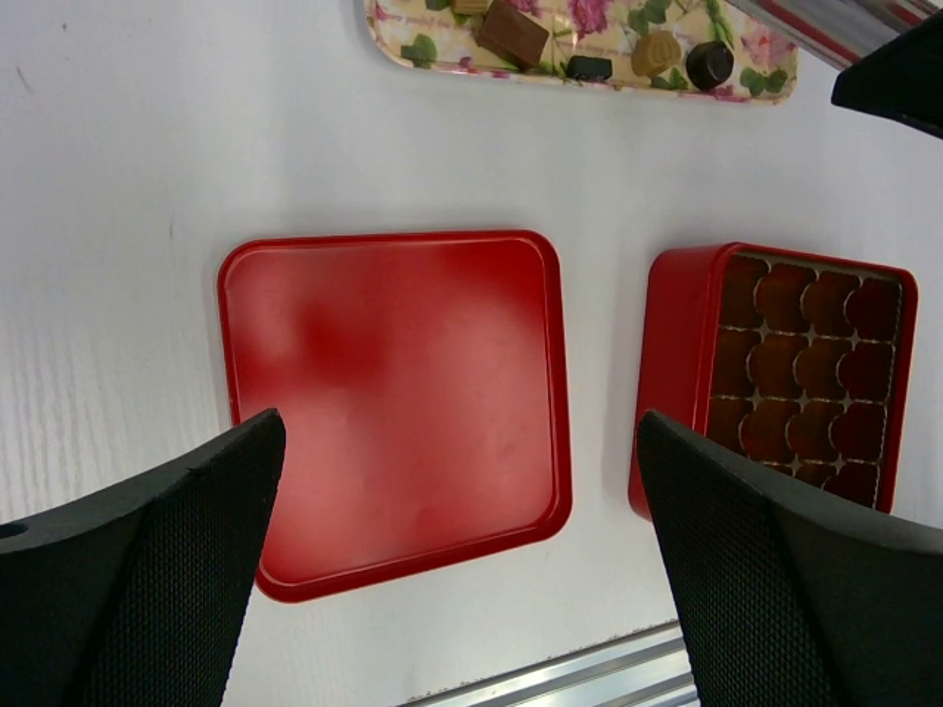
I need to know whether the tray seen at <594, 28> is less than 0.1 m from the hand's fingertips.

No

How much further along its pointing direction must the tool tip go to reach the level of the red lid seen at <404, 352>? Reply in plain English.

Estimated 0.12 m.

Would the gripper have to move left or right to meet the red box seen at <777, 349>? Reply in plain English.

My answer: right.

How much reach is still needed along the approach axis to get level with the red box seen at <777, 349>? Reply in plain English.

0.15 m forward.

need to line the fingers up with the red lid seen at <404, 352>, which way, left or right? Reply in plain English.

Pretty sure it's left.

